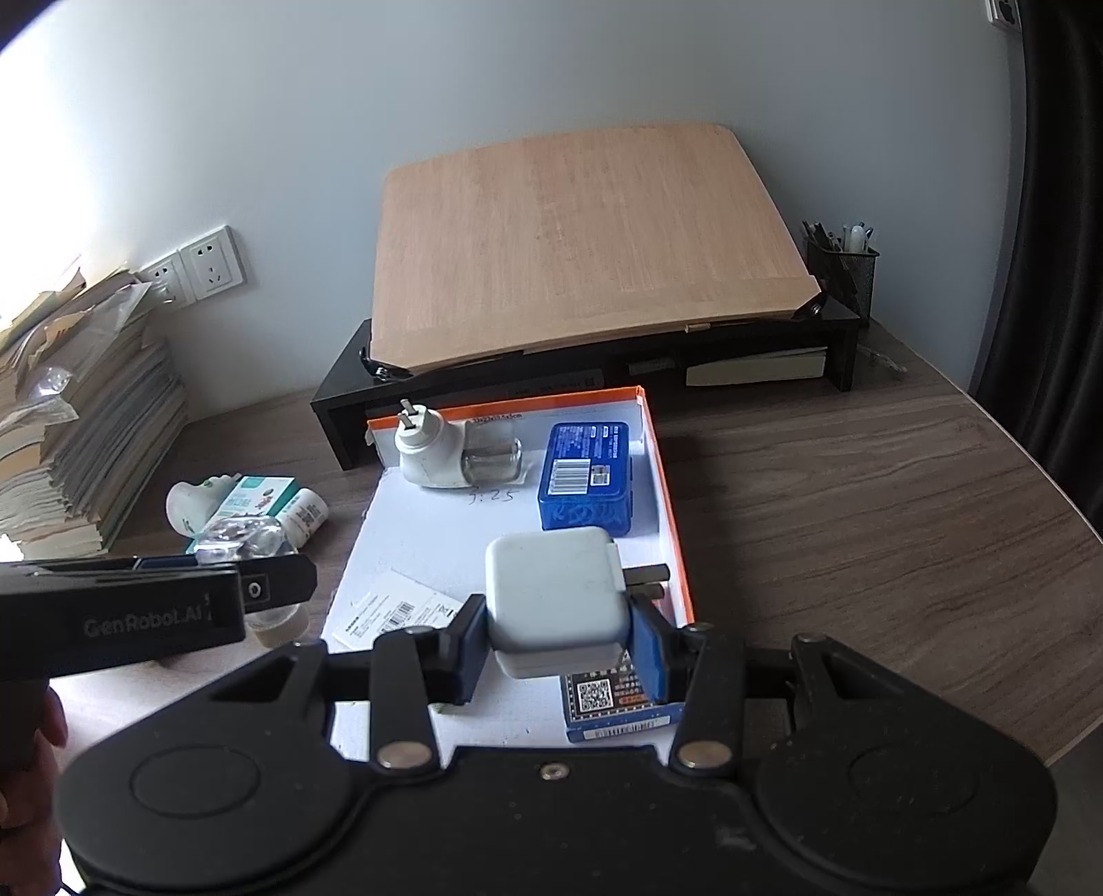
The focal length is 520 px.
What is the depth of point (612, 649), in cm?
12.5
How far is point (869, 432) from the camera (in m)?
0.38
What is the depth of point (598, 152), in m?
0.44
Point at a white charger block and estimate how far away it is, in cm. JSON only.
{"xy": [557, 604], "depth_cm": 12.8}
